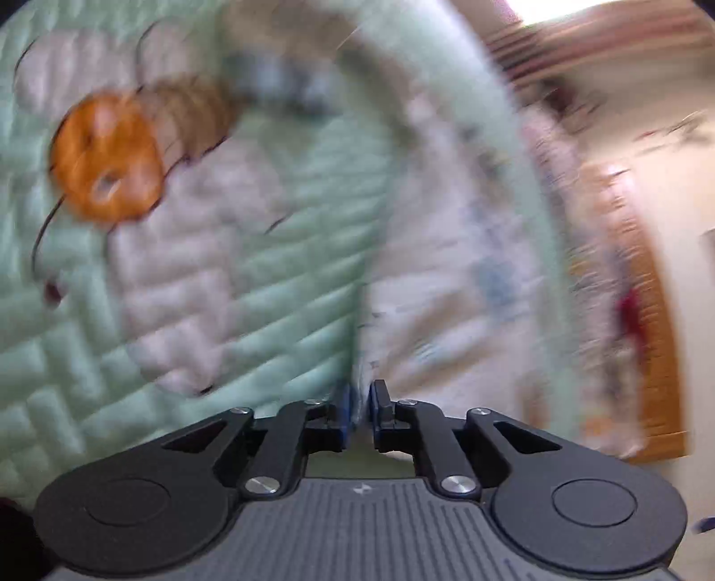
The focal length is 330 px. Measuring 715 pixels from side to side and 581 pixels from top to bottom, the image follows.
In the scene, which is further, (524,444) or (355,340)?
(355,340)

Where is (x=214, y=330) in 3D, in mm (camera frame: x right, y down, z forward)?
(-56, 8, 120)

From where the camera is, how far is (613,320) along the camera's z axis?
91.1cm

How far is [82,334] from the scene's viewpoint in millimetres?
78

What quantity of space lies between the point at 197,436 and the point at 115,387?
3.8cm

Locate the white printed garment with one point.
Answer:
(447, 286)

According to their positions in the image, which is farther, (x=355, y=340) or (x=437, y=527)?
(x=355, y=340)

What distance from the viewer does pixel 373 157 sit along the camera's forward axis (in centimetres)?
24.1

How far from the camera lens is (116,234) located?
0.093 metres

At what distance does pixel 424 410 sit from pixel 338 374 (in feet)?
0.254

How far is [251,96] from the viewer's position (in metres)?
0.156

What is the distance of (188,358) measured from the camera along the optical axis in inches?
4.27

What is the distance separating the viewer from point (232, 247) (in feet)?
0.439

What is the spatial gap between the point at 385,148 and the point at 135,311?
23.4 cm

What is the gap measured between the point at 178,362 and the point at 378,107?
0.273m

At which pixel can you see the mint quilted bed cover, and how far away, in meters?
(277, 277), 0.151 meters

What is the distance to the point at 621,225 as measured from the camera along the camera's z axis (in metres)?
1.439

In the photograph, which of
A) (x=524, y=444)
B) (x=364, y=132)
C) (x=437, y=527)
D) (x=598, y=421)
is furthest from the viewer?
(x=598, y=421)

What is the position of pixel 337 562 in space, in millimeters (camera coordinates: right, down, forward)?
(-4, 39, 41)
